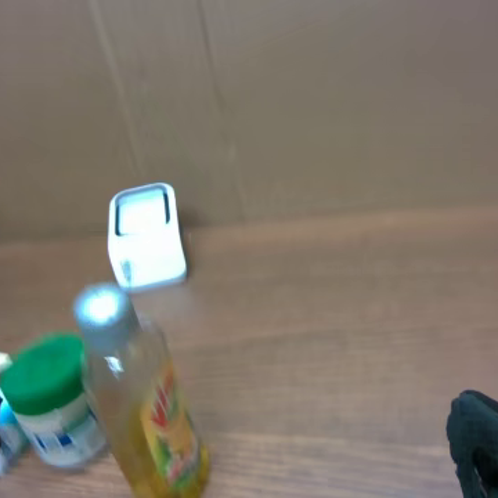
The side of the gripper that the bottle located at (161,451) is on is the left.
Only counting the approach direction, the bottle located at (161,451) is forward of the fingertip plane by 0.12 metres.
